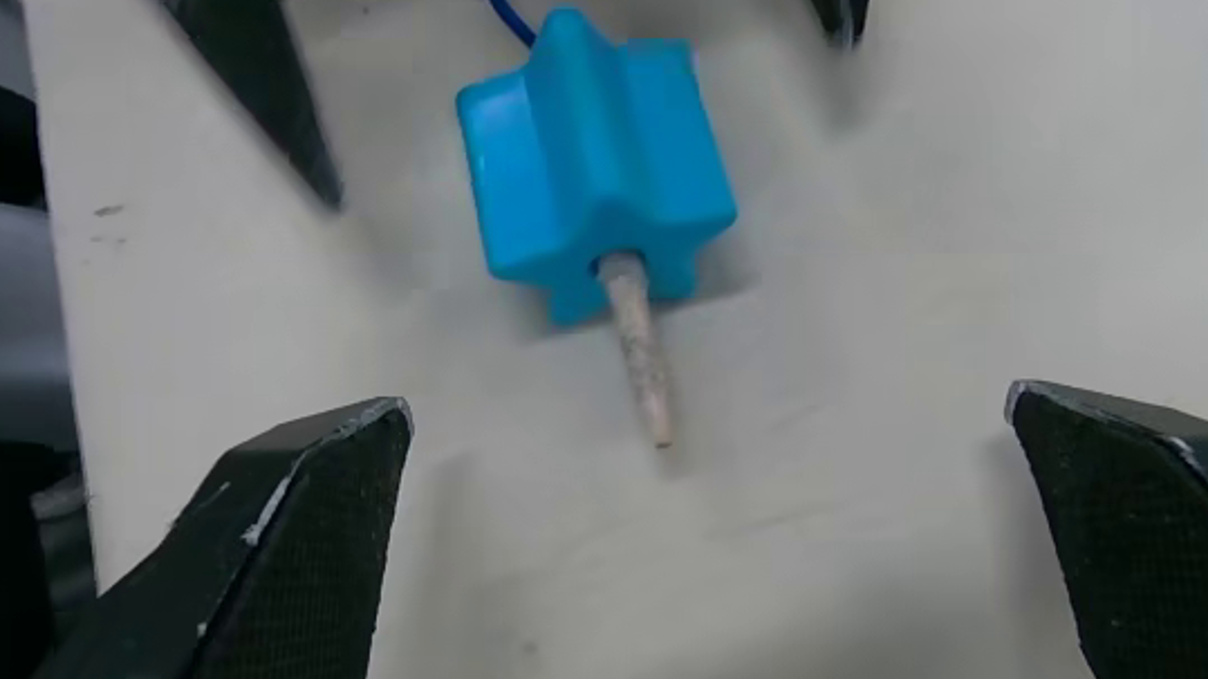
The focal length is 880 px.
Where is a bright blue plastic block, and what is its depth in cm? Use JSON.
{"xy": [595, 160], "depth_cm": 11.3}
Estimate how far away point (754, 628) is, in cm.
11.0
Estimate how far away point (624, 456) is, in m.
0.120
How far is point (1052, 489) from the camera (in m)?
0.093
